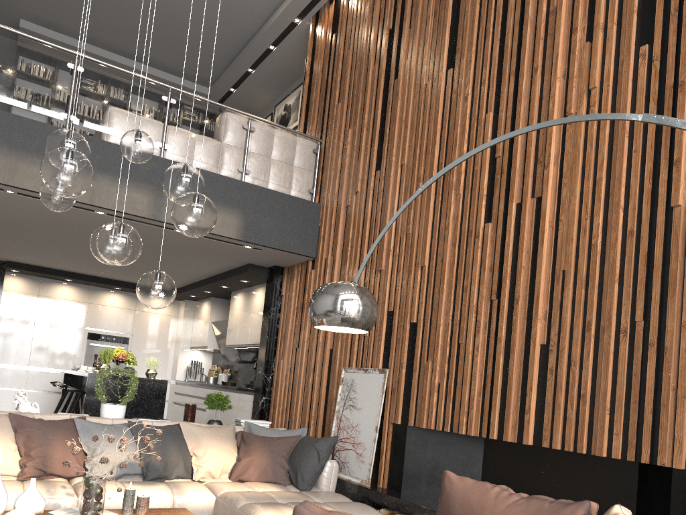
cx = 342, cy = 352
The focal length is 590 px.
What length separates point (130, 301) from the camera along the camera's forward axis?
993 cm

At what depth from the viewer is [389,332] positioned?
5.10 metres

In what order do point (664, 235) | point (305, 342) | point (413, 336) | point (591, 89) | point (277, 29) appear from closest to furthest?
1. point (664, 235)
2. point (591, 89)
3. point (413, 336)
4. point (305, 342)
5. point (277, 29)

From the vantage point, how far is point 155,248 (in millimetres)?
6745

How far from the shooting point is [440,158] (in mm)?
4769

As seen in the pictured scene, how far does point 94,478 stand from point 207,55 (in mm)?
7535

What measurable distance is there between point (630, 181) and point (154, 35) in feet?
24.4

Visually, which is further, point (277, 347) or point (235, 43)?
point (235, 43)

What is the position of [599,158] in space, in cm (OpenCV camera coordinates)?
(152, -115, 347)

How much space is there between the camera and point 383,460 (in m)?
4.93

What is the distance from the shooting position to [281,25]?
24.3 ft

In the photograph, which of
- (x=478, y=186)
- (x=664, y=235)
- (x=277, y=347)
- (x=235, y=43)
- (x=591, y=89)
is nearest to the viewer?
(x=664, y=235)

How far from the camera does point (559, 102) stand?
3798mm

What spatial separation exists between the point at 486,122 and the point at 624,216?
148cm

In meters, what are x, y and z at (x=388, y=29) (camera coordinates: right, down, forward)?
(0.45, -3.14, 5.70)

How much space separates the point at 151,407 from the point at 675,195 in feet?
19.1

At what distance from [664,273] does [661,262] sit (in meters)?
0.06

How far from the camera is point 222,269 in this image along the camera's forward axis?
763 centimetres

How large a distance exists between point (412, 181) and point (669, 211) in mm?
2366

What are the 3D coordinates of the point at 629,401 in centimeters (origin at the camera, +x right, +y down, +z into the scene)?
(154, 26, 315)

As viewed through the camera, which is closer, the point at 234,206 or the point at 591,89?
the point at 591,89

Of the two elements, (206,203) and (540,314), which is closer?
(206,203)

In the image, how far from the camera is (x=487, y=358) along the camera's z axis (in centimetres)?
407
